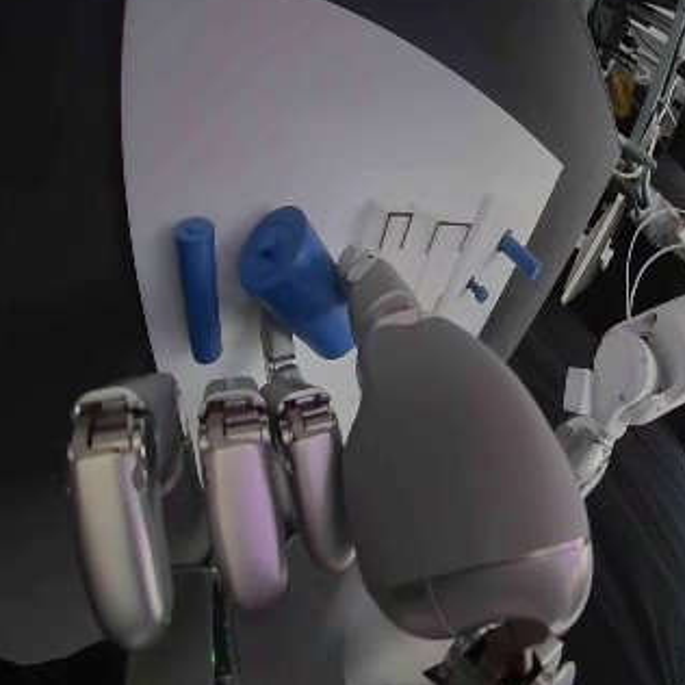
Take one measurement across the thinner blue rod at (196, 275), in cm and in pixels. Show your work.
Actual size ≈ 5.0 cm
Edges: (192, 217), (202, 362)
Apparent size = sqrt((202 - 192)^2 + (362 - 217)^2) = 145 px
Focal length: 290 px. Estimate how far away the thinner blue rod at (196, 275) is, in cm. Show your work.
Distance = focal length * actual size / apparent size = 290 * 5.0 / 145 = 10.0 cm
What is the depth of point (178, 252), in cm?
8.7
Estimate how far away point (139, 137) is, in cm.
6.5
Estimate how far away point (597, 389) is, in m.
0.298
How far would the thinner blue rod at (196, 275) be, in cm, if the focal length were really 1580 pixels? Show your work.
Distance = focal length * actual size / apparent size = 1580 * 5.0 / 145 = 54.5 cm
